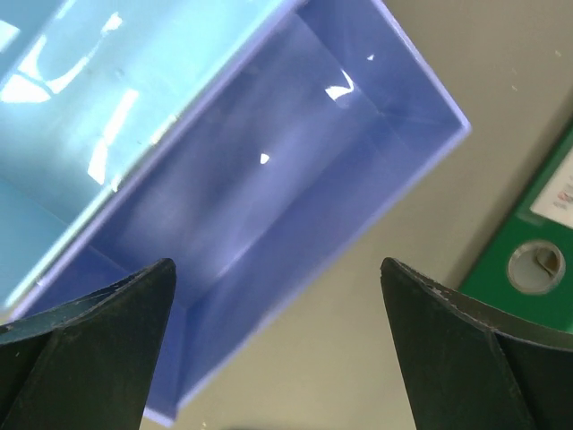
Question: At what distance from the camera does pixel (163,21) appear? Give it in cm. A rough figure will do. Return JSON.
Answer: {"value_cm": 16}

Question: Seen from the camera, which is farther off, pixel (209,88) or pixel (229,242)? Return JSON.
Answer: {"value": "pixel (229,242)"}

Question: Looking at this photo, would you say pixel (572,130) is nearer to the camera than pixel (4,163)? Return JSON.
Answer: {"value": false}

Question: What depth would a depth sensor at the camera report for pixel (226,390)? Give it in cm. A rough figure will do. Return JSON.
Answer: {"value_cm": 23}

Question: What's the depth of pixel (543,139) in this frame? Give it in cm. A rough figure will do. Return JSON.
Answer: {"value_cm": 20}

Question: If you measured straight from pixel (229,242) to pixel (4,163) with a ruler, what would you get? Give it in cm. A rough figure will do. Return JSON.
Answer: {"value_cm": 12}

